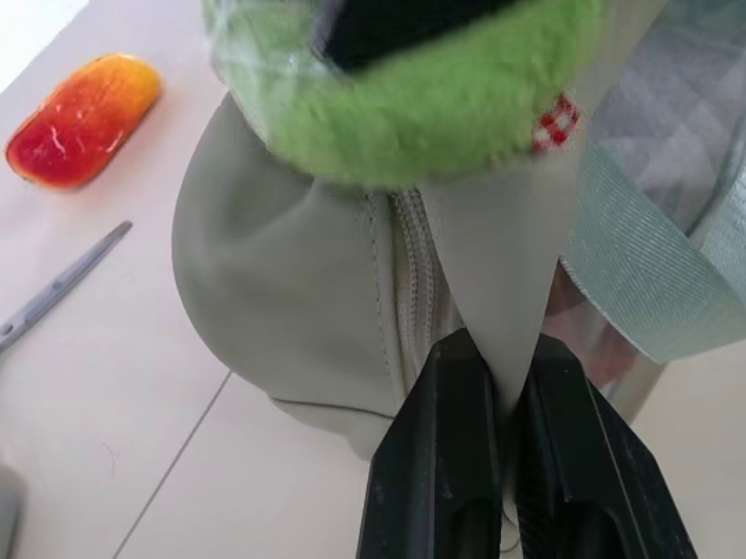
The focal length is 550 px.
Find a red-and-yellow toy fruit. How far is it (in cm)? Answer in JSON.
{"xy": [83, 116], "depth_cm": 35.7}
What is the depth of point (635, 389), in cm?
19.5
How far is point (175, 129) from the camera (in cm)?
37.8
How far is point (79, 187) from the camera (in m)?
0.378
